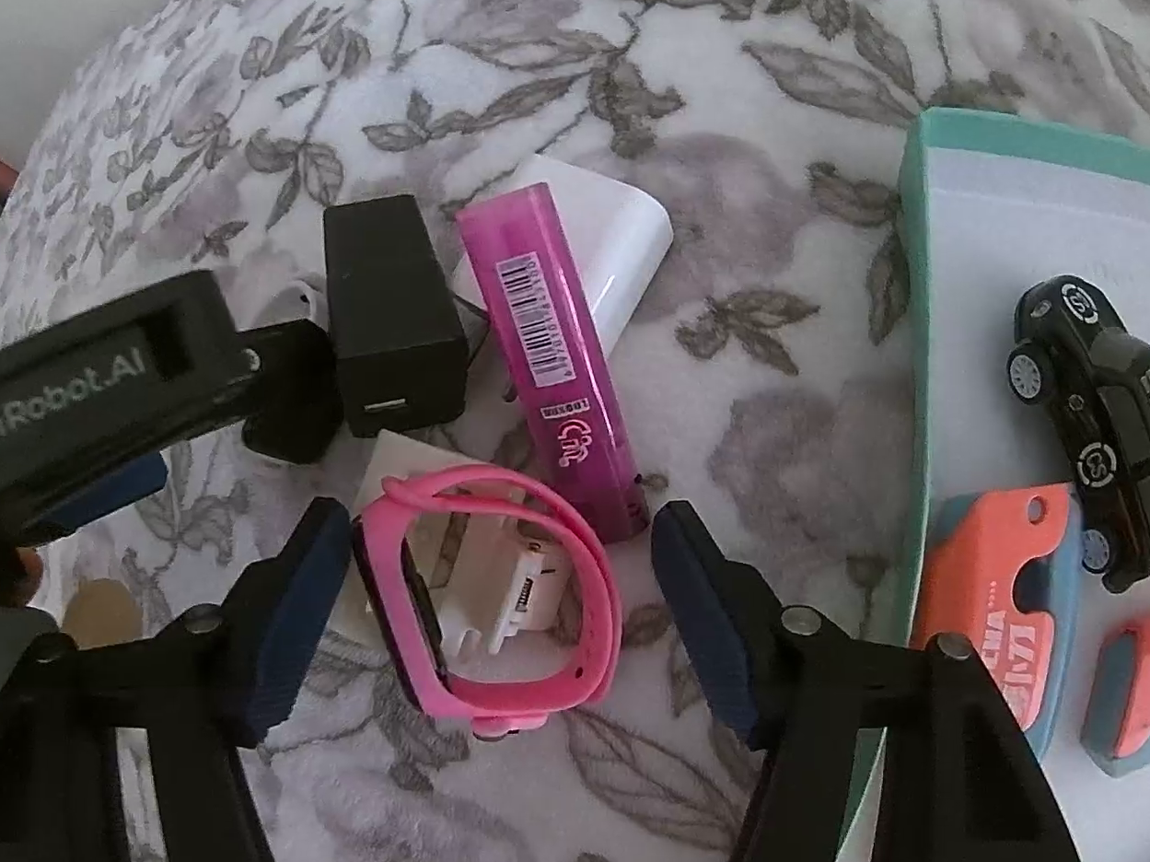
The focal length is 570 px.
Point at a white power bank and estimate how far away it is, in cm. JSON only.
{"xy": [615, 252], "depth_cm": 12.5}
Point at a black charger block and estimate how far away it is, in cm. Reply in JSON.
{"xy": [394, 335], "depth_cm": 12.3}
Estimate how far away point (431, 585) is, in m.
0.12
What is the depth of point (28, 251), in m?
0.40
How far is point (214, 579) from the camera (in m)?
0.18
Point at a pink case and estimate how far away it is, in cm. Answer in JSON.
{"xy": [551, 354], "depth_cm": 11.2}
